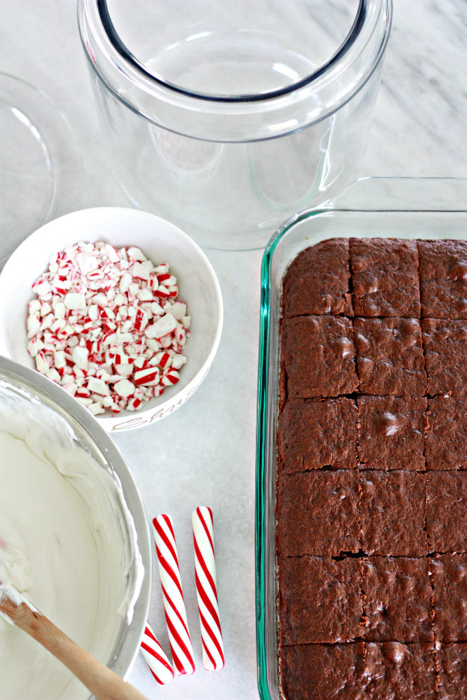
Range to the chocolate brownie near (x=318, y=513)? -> 57.5cm
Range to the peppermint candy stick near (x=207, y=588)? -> 60.2cm
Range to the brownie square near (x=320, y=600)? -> 56.2cm
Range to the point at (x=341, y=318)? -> 61.2cm
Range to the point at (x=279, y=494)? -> 59.4cm
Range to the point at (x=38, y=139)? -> 68.2cm
